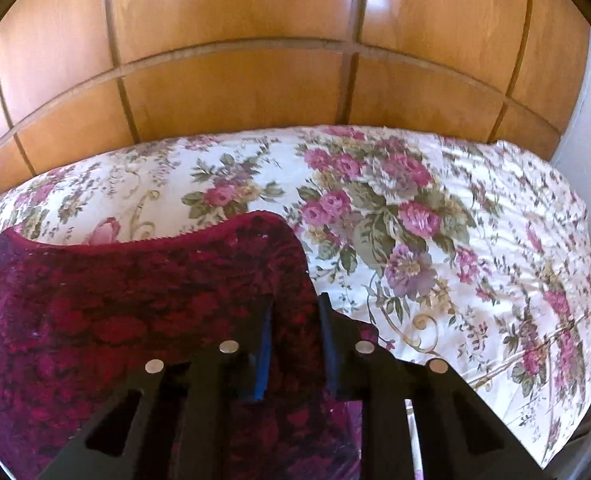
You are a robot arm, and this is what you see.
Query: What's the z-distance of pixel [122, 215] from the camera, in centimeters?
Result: 22.1 centimeters
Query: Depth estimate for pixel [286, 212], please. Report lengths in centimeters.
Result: 23.4 centimeters
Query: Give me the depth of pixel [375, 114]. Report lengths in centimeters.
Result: 38.4 centimeters
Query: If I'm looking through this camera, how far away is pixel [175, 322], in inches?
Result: 4.6 inches
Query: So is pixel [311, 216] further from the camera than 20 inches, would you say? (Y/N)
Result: N
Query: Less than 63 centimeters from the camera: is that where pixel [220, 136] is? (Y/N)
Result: Y
